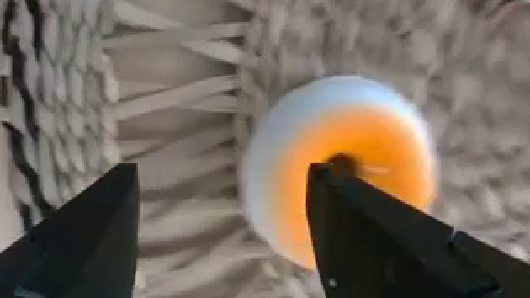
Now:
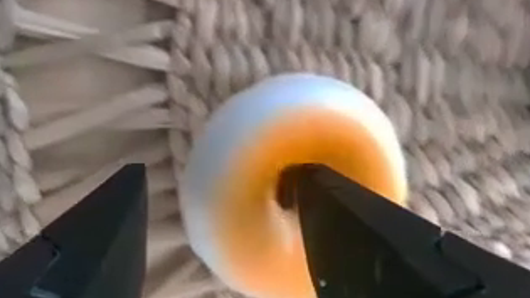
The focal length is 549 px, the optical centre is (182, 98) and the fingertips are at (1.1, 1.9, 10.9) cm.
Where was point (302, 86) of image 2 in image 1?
[352, 88]
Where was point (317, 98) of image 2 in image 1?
[364, 99]
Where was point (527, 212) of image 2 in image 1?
out of view
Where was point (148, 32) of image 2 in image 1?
[226, 30]
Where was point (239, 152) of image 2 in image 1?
[293, 139]
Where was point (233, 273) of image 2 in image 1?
[280, 242]
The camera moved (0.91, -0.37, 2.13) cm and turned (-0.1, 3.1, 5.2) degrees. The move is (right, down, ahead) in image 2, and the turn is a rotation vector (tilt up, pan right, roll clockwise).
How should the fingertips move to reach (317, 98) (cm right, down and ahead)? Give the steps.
Same point in image 1: (364, 99)
Lens distortion: small
With the camera's turn undone = (364, 99) rotated by (0.1, -3.1, -5.2) degrees = (331, 83)
Disparity in y = 83 − 98 = -15 px
Pixels from centre = 83 − 98 = -15 px
Depth = (focal length × move down − pixels from centre × move ahead) ÷ disparity = (549 × (-0.37) − (-15) × 2.13) ÷ (-15) = (-203.13 − (-31.95)) ÷ (-15) = -171.18 ÷ (-15) = 11.4 cm
Right of the camera = (x − centre x) × depth ÷ focal length = (317 − 182) × 11.4 ÷ 549 = 2.8 cm
Down from the camera = (y − centre y) × depth ÷ focal length = (98 − 98) × 11.4 ÷ 549 = 0.0 cm
Offset = (right, down, depth) − fingertips = (2.8, 0.0, 11.4) − (1.1, 1.9, 10.9) = (1.7, -1.9, 0.5) cm
Is that point where the fingertips would close? maybe
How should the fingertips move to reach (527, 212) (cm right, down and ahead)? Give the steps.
Same point in image 1: out of view, so can't triangulate
Estimated depth ≈ 14.3 cm
Right of the camera = (x − centre x) × depth ÷ focal length = (527 − 182) × 14.3 ÷ 549 = 9.0 cm
Down from the camera = (y − centre y) × depth ÷ focal length = (212 − 98) × 14.3 ÷ 549 = 3.0 cm
Offset = (right, down, depth) − fingertips = (9.0, 3.0, 14.3) − (1.1, 1.9, 10.9) = (7.9, 1.1, 3.4) cm
Is that point where the fingertips would close? no
